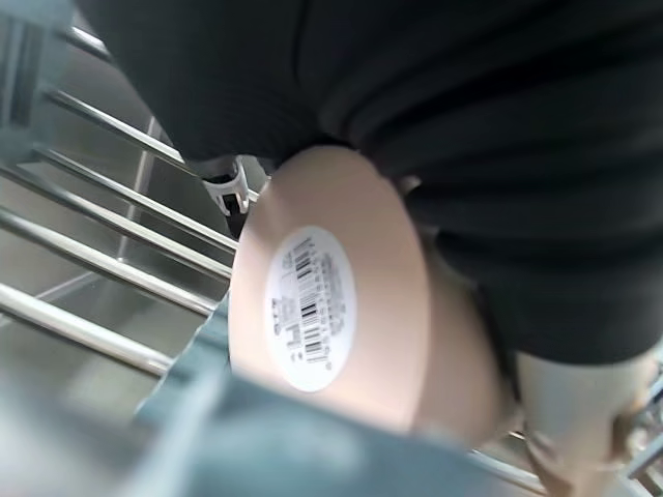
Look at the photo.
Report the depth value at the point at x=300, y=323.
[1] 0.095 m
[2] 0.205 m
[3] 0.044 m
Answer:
1
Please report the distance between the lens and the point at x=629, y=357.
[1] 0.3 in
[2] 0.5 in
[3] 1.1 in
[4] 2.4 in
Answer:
4
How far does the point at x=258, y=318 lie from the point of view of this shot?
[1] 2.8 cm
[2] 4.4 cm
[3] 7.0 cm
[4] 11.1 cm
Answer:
4
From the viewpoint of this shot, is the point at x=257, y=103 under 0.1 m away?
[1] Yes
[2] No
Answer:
1
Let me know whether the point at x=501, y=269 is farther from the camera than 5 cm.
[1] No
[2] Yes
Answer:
2
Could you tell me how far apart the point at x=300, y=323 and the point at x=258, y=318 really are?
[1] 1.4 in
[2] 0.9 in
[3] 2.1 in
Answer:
2
